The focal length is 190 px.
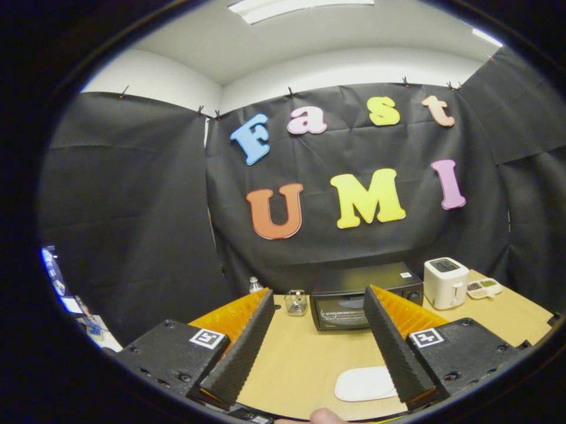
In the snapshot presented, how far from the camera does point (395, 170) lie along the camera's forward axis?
83.2cm

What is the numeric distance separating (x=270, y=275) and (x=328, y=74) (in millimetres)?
1675

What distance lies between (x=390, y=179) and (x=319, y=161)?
38.5cm

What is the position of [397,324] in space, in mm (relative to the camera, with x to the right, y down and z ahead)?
(59, 73, 72)

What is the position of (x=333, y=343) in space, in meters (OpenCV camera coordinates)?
(0.129, 0.466, 0.431)

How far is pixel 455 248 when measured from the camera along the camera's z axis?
26.30 inches

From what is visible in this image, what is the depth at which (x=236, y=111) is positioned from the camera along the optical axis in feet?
3.668

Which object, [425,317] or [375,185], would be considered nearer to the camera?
[425,317]

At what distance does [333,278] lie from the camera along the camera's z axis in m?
0.609

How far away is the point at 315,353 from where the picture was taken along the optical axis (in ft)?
1.290

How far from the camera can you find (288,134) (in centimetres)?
101.0

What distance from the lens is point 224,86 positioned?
4.749 feet

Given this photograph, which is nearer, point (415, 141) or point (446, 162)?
point (446, 162)

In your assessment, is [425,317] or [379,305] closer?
[425,317]

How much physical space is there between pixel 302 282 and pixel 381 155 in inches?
34.32

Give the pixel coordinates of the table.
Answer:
(304,359)

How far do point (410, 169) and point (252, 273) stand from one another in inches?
42.29

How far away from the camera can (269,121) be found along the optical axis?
1.053 m
